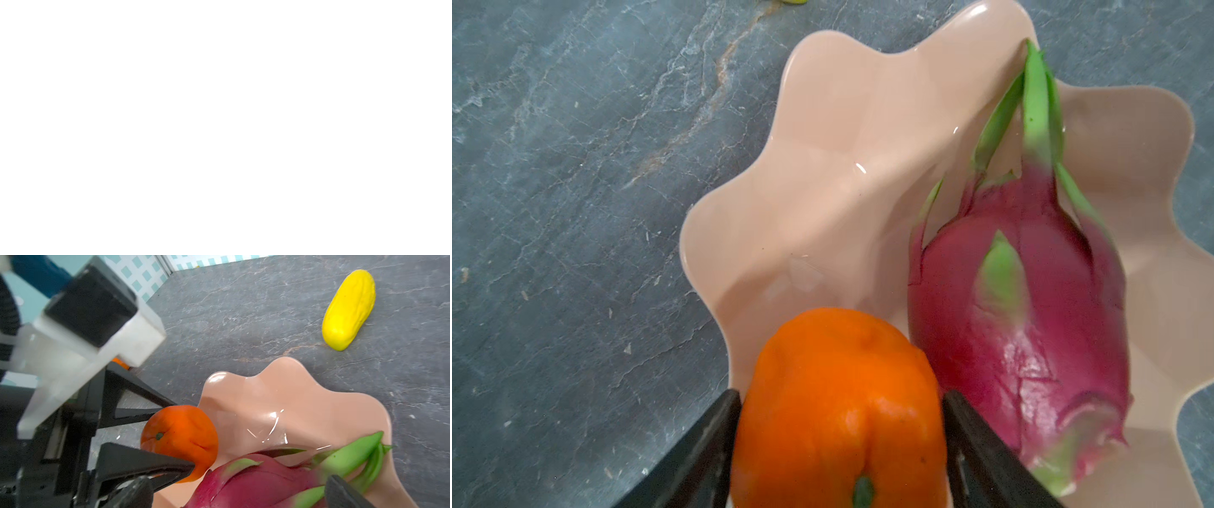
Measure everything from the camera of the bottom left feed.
[request] Estimate the camera's range to the magenta dragon fruit at pixel (250, 497). I need it in mm. Digits only.
[reply] 139
[request] Actual length of the yellow mango at pixel (348, 309), please. I need it in mm. Digits only.
[reply] 117
[request] How far should the jaws open to grab the yellow mango at pixel (348, 309), in mm? Digits only.
[reply] 54
